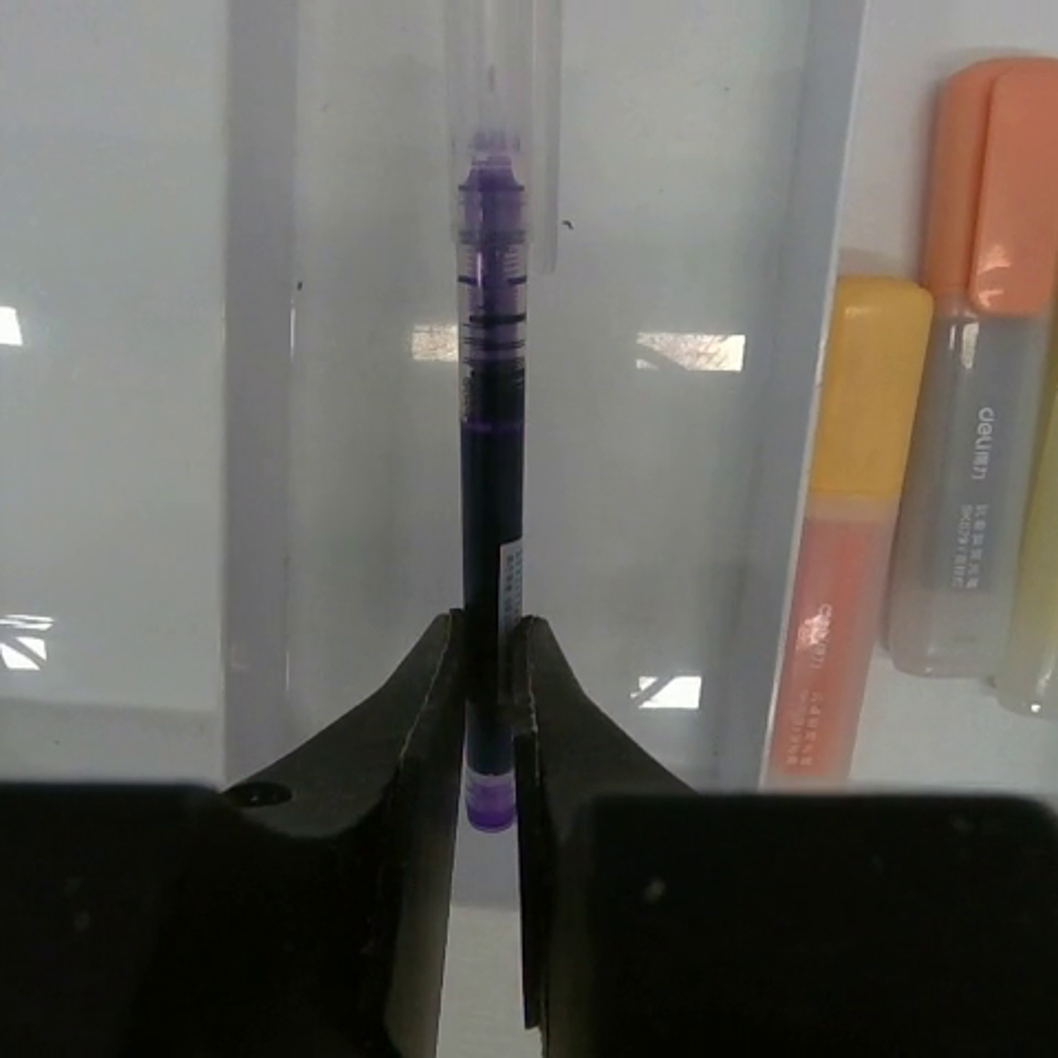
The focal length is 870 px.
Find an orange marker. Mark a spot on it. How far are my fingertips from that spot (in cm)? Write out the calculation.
Where the fingertips would meet: pixel (492, 638), depth ~ 14.9 cm
Orange marker: pixel (878, 314), depth ~ 15.7 cm
Forward = object depth - fingertip depth = 15.7 - 14.9 = 0.8 cm
Right of the fingertips ~ 7.0 cm
Down from the fingertips ~ -5.8 cm
Straight-line distance = sqrt(forward**2 + right**2 + down**2) = sqrt(0.8**2 + 7.0**2 + (-5.8)**2) = 9.1 cm
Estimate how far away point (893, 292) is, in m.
0.157
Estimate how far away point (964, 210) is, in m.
0.157
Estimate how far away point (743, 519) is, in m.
0.183
